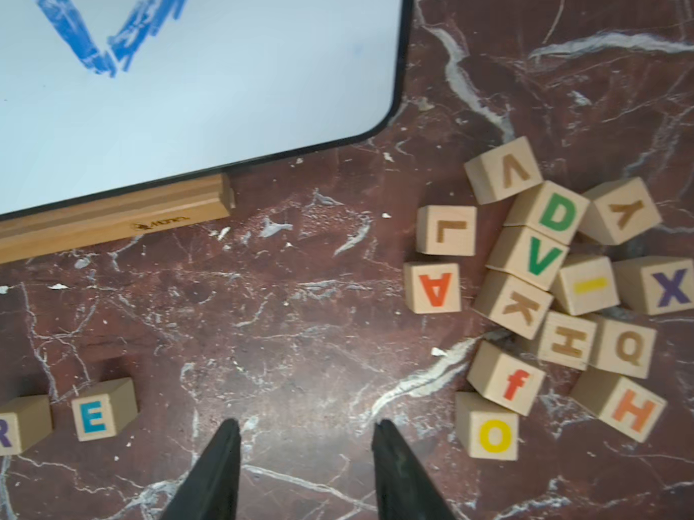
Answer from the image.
(1) In the camera image, if the gripper moves a little to the left, is it moving away from or toward the cube at 502,171?
Solution: away from
(2) If the robot kept only the right half of the image, would the cube at 502,171 still be visible?
Solution: yes
(3) If the camera were level and pointing due south, would the wooden stand at 186,203 be toward the west or east?
Solution: east
